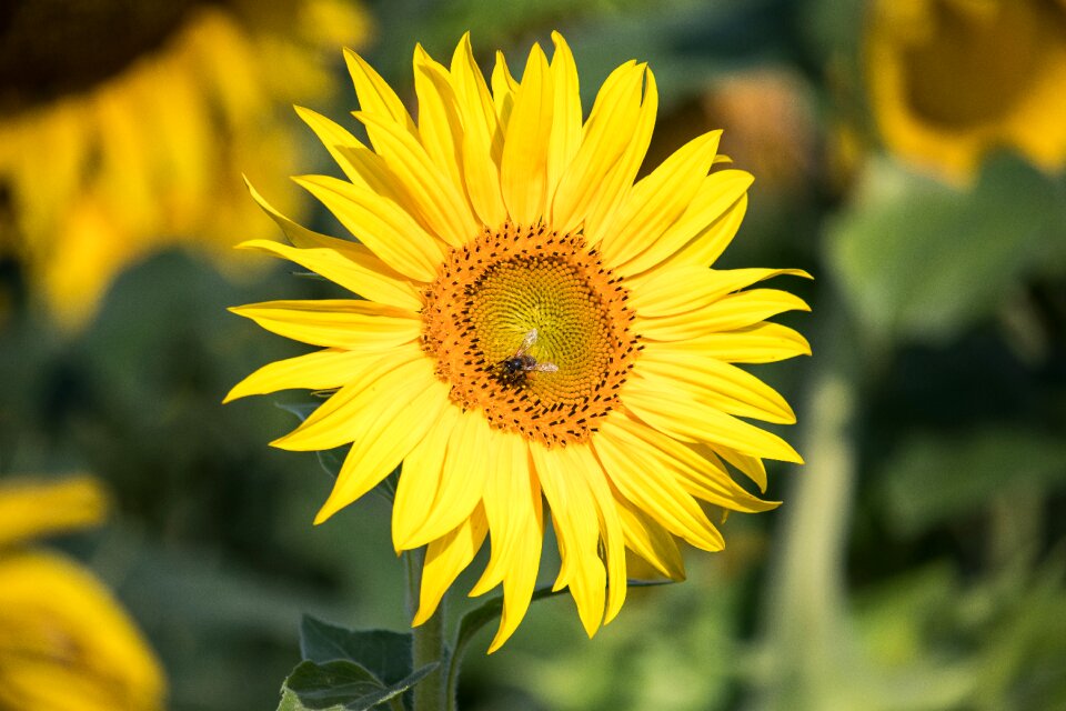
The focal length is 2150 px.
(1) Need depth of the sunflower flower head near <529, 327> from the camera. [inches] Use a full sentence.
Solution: Looking through the camera, the sunflower flower head near <529, 327> is about 25.8 inches away.
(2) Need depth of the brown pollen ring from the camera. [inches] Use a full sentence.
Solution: Looking through the camera, the brown pollen ring is about 26.1 inches away.
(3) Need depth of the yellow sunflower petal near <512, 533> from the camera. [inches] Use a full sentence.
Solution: Looking through the camera, the yellow sunflower petal near <512, 533> is about 22.9 inches away.
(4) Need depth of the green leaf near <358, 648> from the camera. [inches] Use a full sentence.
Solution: Looking through the camera, the green leaf near <358, 648> is about 24.6 inches away.
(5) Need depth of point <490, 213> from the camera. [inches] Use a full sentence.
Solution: Looking through the camera, point <490, 213> is about 24.4 inches away.
